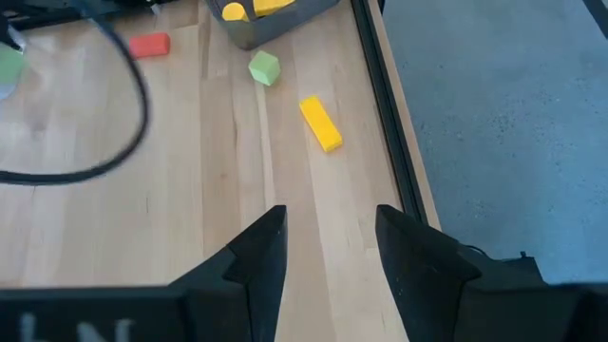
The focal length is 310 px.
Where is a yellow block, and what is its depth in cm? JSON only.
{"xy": [315, 114], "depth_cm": 40.2}
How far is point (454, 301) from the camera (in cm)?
6.1
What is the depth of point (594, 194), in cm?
104.0
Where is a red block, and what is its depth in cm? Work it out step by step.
Location: (148, 46)
Edges: (129, 48), (170, 42)
Apparent span = sqrt((170 - 129)^2 + (48 - 42)^2) = 41 px
True span ≈ 6.4 cm
Depth = focal length * true span / apparent span = 310 * 6.4 / 41 = 48.4 cm
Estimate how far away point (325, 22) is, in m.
0.462
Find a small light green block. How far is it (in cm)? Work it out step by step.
Location: (264, 66)
Edges: (250, 61), (278, 75)
Apparent span = sqrt((278 - 250)^2 + (75 - 61)^2) = 31 px
True span ≈ 4.2 cm
Depth = focal length * true span / apparent span = 310 * 4.2 / 31 = 42.0 cm
